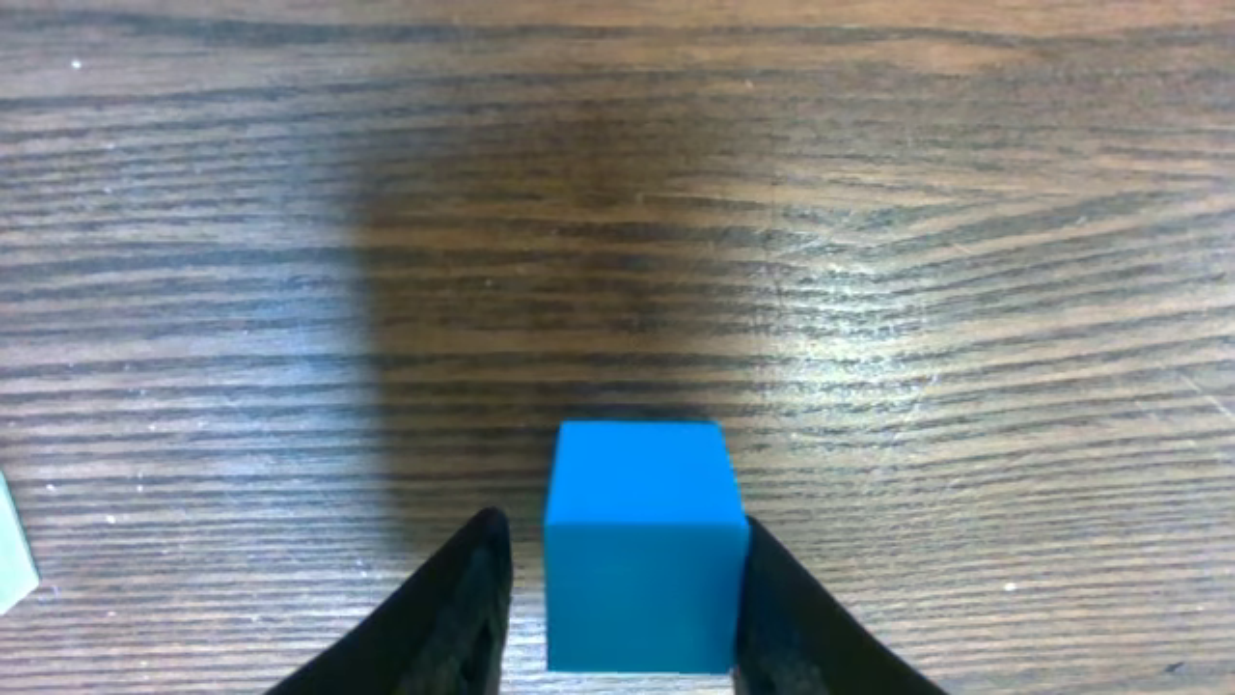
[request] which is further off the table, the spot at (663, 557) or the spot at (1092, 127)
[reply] It's the spot at (663, 557).
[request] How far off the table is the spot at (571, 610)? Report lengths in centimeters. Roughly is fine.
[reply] Its height is 3 cm.
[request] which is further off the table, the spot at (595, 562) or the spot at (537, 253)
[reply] It's the spot at (595, 562).
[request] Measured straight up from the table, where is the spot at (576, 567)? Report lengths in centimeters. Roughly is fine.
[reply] It's 3 cm up.
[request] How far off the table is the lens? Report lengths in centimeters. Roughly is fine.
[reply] It's 9 cm up.
